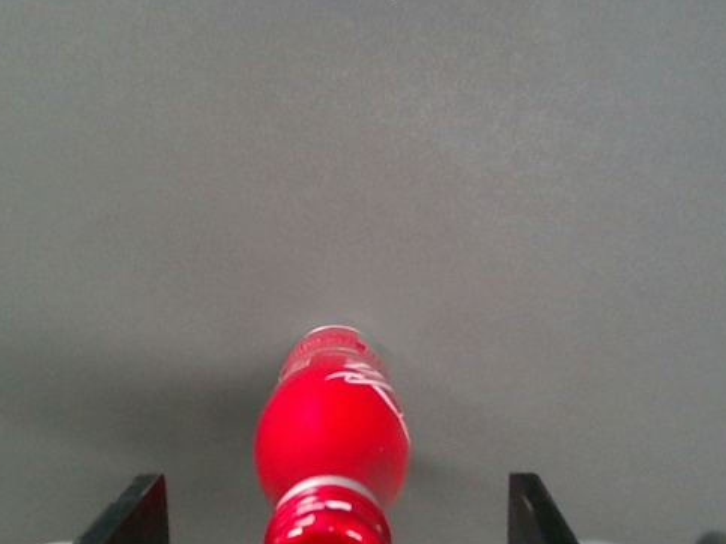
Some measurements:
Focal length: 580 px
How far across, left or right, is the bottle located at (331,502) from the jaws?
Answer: 0.3 cm to the right
